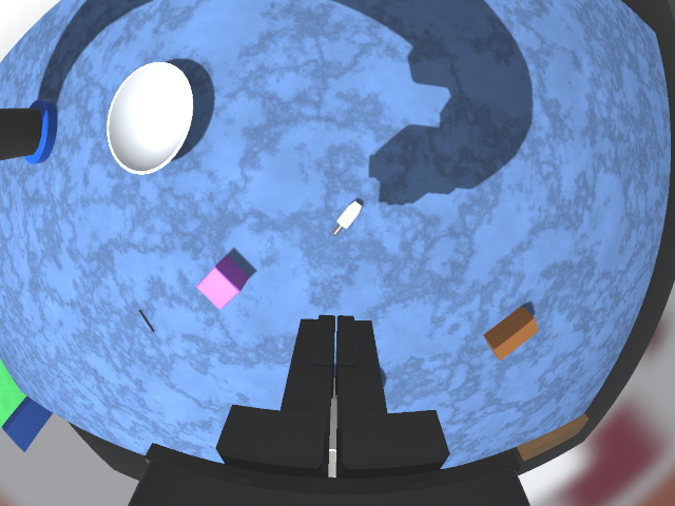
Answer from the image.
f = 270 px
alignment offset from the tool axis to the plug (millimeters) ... 8 right, 21 up
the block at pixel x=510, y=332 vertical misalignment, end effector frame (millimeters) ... 107 down
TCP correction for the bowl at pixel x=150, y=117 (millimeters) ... 182 left, 127 up
